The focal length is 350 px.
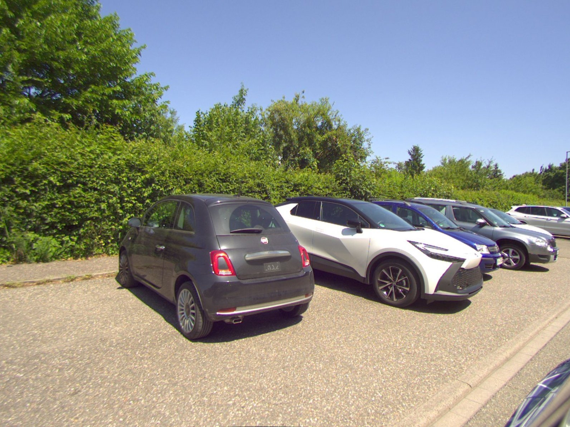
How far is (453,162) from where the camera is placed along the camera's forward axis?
99.5 feet

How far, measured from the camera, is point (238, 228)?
386 centimetres

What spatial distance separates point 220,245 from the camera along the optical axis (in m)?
3.65

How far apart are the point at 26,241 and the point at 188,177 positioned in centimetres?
360

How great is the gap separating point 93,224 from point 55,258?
0.95 meters

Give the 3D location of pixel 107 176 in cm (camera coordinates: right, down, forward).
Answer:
(-371, -74, 721)

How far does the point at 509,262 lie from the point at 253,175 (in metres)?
7.07

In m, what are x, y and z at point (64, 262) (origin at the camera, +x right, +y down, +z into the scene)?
(-4.16, 0.90, 6.45)

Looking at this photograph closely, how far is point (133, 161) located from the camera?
779 centimetres

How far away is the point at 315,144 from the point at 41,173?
12.6 m

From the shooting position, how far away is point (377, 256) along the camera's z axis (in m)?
5.64

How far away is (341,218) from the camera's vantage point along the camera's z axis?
7.14 m

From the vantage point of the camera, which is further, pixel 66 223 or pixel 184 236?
pixel 66 223

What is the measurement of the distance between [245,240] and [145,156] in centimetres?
541

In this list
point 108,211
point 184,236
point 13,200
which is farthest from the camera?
point 108,211

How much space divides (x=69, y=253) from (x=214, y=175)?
3745 mm

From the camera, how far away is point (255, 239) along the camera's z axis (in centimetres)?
389

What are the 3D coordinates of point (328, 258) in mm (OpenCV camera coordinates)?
(755, 751, 6155)

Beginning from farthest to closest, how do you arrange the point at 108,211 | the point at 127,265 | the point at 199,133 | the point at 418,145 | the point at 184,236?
the point at 418,145, the point at 199,133, the point at 108,211, the point at 127,265, the point at 184,236

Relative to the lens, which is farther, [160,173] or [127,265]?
[160,173]

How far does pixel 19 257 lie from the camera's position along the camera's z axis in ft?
20.8

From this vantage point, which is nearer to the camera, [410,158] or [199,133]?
[199,133]

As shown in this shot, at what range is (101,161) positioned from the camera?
7.36 metres
